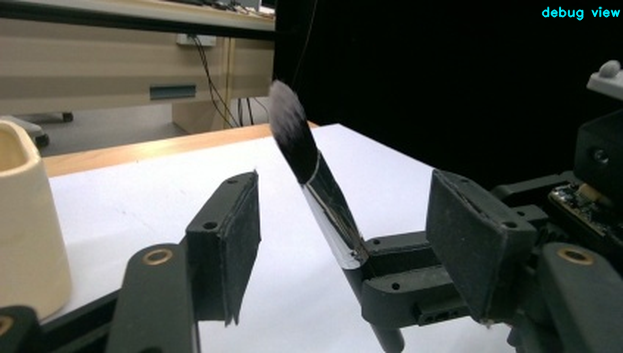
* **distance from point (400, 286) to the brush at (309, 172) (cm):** 6.1
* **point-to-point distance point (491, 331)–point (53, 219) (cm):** 31.7
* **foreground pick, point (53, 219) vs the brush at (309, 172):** brush at (309, 172)
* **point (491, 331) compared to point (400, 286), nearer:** point (400, 286)
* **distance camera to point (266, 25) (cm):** 140.1
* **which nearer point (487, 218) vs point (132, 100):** point (487, 218)
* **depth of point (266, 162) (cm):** 46.1
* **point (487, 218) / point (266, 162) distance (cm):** 40.2
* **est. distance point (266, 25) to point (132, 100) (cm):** 67.3
